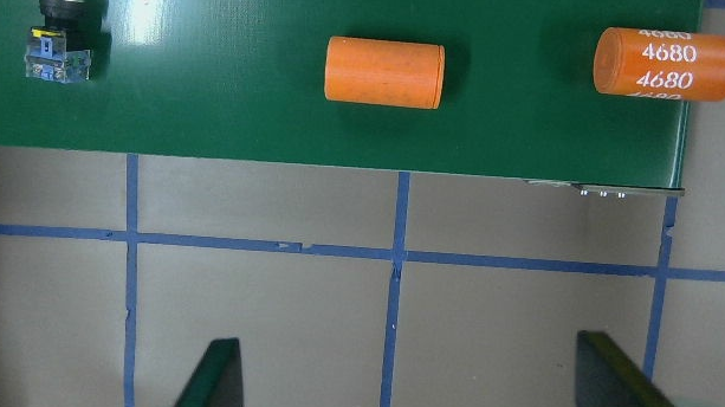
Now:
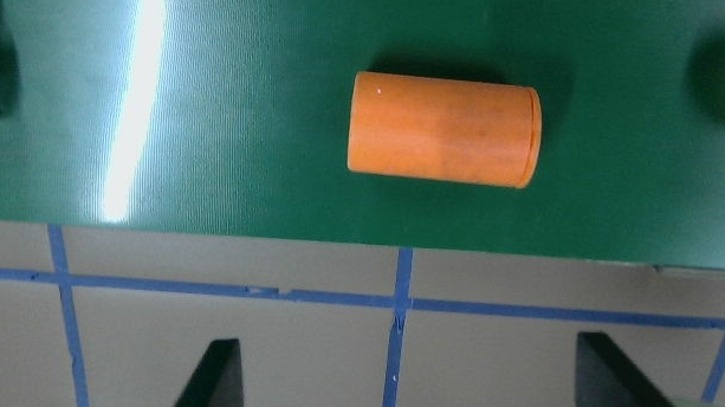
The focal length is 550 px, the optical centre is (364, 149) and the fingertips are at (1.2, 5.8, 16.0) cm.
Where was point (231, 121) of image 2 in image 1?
[250, 79]
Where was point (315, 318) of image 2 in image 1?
[329, 270]
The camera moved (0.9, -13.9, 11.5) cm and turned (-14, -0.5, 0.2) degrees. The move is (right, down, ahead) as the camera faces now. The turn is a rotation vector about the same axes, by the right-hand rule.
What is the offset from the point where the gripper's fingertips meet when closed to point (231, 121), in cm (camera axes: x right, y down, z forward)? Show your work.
Same point in image 1: (250, 79)
Lens distortion: small
Without the rotation = (250, 79) rotated by (14, 0.5, -0.2) degrees = (247, -64)
Disparity in y = -64 - 121 = -185 px
Pixels from centre = -64 - 149 = -213 px
Depth = (focal length * move down - pixels from centre * move ahead) / disparity = (550 * (-13.9) - (-213) * 11.5) / (-185) = (-7645 - (-2449.5)) / (-185) = -5195.5 / (-185) = 28.1 cm
Right of the camera = (x - centre x) * depth / focal length = (231 - 364) * 28.1 / 550 = -6.8 cm
Down from the camera = (y - centre y) * depth / focal length = (121 - 149) * 28.1 / 550 = -1.4 cm
Offset = (right, down, depth) - fingertips = (-6.8, -1.4, 28.1) - (1.2, 5.8, 16.0) = (-8.0, -7.2, 12.1) cm
Between the fingers? no
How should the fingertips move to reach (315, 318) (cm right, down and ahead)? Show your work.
Same point in image 1: (329, 270)
Lens distortion: small
Without the rotation = (329, 270) rotated by (14, 0.5, -0.2) degrees = (335, 134)
Disparity in y = 134 - 318 = -184 px
Pixels from centre = 134 - 149 = -15 px
Depth = (focal length * move down - pixels from centre * move ahead) / disparity = (550 * (-13.9) - (-15) * 11.5) / (-184) = (-7645 - (-172.5)) / (-184) = -7472.5 / (-184) = 40.6 cm
Right of the camera = (x - centre x) * depth / focal length = (315 - 364) * 40.6 / 550 = -3.6 cm
Down from the camera = (y - centre y) * depth / focal length = (318 - 149) * 40.6 / 550 = 12.5 cm
Offset = (right, down, depth) - fingertips = (-3.6, 12.5, 40.6) - (1.2, 5.8, 16.0) = (-4.8, 6.7, 24.6) cm
Between the fingers? no
